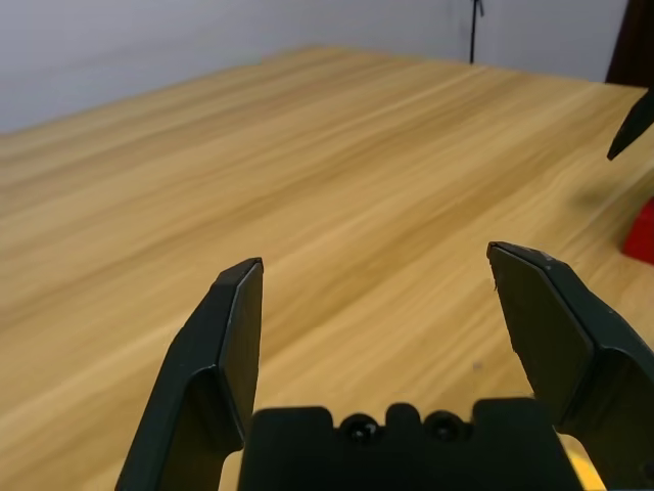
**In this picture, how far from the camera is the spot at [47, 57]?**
Looks like 64.8 centimetres.

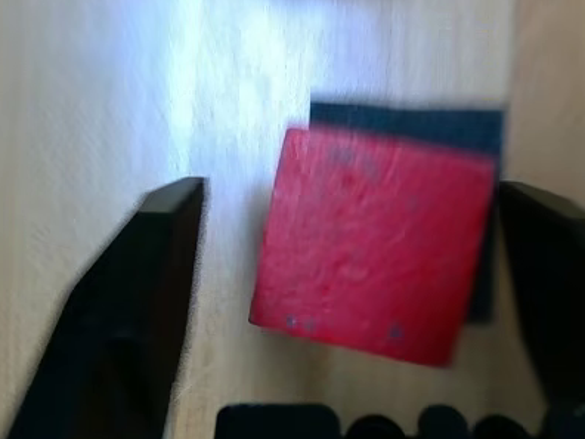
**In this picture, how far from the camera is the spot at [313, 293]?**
Looks like 12.5 centimetres.

